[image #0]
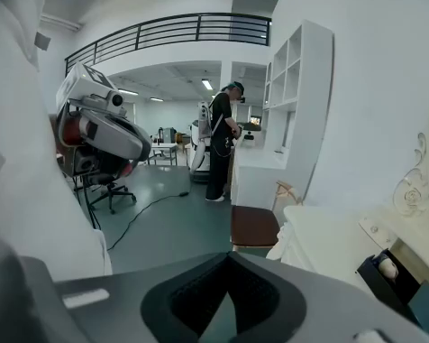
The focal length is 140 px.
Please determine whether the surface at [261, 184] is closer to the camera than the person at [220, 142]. Yes.
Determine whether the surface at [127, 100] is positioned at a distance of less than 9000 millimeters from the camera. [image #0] Yes.
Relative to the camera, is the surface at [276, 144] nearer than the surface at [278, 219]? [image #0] No.
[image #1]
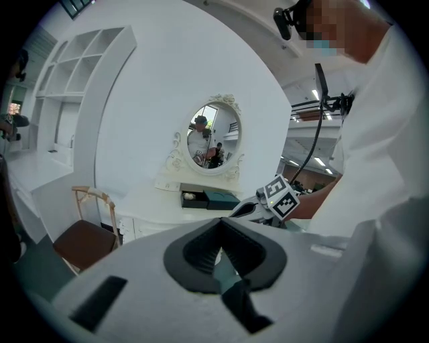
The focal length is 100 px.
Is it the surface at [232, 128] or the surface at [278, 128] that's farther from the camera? The surface at [278, 128].
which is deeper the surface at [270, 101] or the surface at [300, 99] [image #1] The surface at [300, 99].
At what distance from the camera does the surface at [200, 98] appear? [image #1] 712 millimeters.
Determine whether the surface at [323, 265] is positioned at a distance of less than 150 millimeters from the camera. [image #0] No.
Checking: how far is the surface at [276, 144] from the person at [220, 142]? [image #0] 688 millimeters.
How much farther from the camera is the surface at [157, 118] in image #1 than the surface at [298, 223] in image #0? 252 millimeters.
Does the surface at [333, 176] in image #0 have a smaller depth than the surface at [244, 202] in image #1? No.
